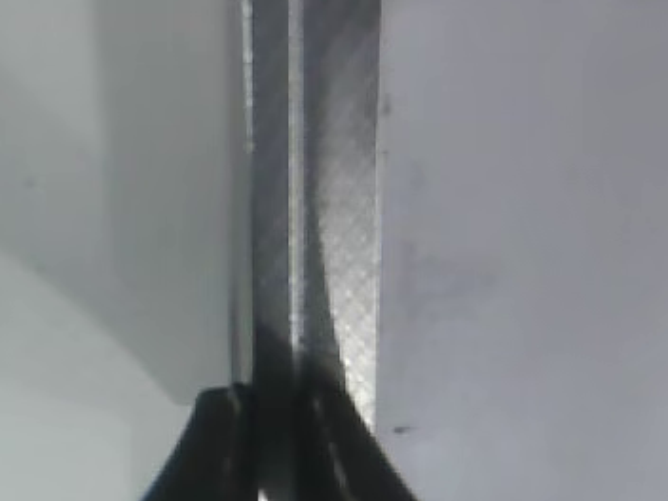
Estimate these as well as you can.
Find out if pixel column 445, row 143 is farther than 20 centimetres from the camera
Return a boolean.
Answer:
false
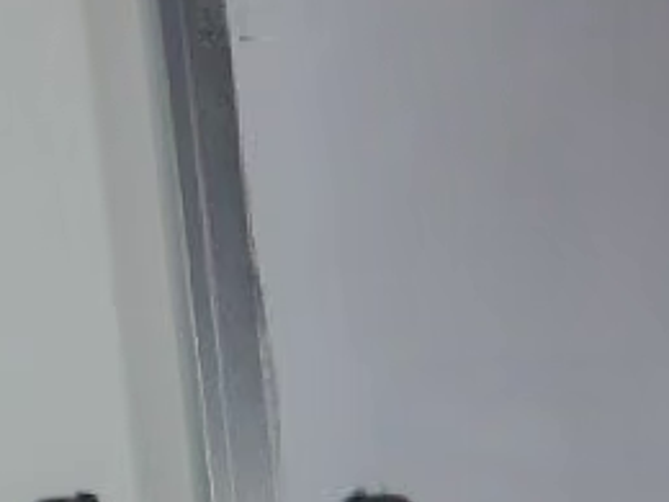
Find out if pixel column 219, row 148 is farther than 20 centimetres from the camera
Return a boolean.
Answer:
true
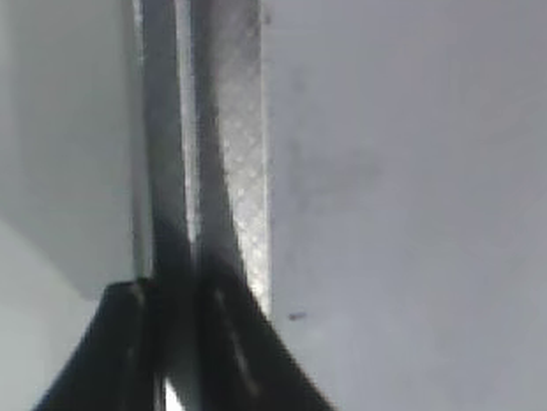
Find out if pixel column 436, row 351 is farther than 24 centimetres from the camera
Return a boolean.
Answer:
false
